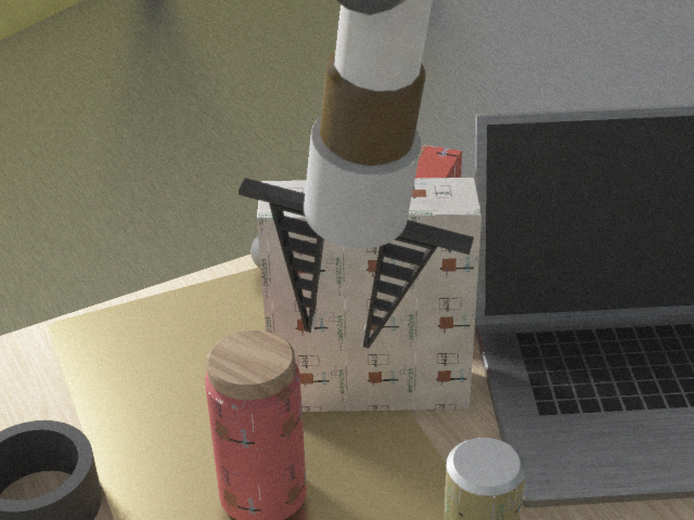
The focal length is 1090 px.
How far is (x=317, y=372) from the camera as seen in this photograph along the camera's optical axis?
0.941 m

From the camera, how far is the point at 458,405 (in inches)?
37.98

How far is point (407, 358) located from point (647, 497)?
0.739 feet

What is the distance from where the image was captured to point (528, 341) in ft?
3.365

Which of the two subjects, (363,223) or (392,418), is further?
(392,418)

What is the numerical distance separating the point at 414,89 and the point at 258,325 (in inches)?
22.98

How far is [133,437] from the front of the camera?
948mm

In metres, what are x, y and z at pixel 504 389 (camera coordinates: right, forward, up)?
(0.141, 0.974, -0.115)

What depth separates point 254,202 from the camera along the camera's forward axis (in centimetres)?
275.3

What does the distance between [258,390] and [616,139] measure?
0.425m

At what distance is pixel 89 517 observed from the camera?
86.9 centimetres

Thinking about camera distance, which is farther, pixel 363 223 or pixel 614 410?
pixel 614 410

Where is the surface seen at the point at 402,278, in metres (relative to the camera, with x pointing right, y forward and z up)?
(0.031, 0.615, -0.011)

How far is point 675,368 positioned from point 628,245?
0.404 ft

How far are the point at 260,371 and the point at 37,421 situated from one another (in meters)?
0.228

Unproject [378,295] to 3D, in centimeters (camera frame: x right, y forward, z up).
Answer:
(2.6, 89.3, -2.9)

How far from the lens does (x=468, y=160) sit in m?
2.899

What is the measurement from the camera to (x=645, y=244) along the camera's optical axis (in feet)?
3.376

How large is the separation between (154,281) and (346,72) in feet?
6.662

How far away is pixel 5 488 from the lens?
0.905 metres
